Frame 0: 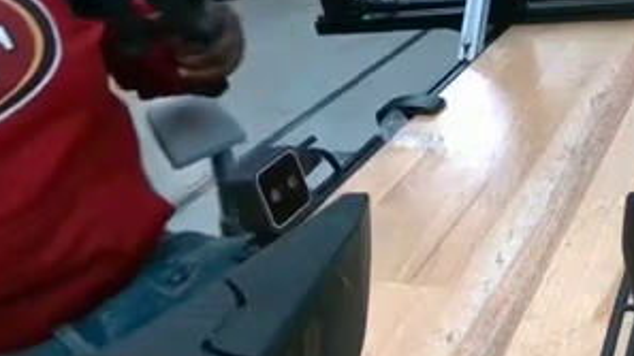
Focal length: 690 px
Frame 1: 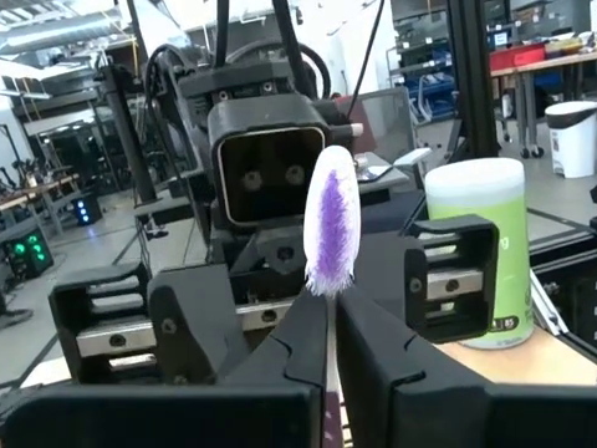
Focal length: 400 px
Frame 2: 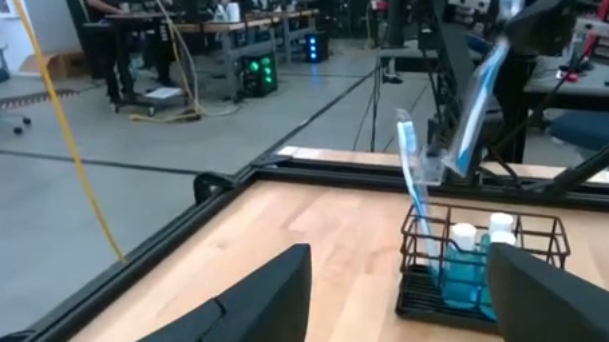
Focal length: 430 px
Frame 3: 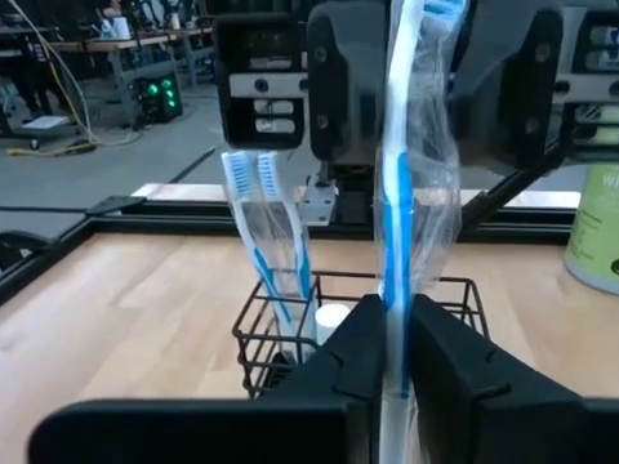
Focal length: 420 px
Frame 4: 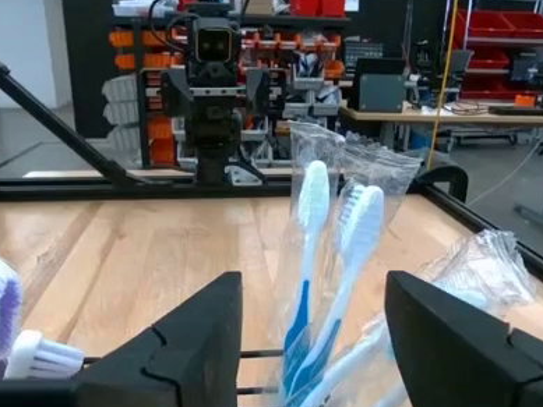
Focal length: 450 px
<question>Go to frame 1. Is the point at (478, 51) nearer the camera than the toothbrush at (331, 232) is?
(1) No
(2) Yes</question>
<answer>(1)</answer>
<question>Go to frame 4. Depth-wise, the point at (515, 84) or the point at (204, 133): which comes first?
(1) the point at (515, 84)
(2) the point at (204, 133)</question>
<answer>(2)</answer>
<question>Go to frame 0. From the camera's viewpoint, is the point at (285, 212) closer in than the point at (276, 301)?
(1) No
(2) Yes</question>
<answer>(1)</answer>
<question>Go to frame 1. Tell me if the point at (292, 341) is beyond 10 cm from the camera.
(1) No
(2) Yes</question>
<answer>(1)</answer>
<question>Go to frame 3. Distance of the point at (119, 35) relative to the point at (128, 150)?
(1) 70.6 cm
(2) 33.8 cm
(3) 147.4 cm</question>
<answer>(3)</answer>
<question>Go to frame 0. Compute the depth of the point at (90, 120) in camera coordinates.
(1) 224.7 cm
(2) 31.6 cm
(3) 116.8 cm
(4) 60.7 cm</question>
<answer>(4)</answer>
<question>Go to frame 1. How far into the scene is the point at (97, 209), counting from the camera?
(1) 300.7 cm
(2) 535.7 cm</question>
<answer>(2)</answer>
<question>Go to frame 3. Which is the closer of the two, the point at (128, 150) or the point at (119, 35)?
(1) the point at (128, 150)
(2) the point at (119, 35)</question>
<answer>(1)</answer>
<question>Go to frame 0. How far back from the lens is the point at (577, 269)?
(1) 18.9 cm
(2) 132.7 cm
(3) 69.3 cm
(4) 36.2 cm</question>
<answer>(4)</answer>
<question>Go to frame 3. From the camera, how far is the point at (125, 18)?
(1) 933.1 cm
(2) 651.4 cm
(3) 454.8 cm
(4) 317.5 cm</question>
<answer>(3)</answer>
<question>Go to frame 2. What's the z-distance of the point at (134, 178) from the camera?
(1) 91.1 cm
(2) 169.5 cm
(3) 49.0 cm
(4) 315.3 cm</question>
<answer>(4)</answer>
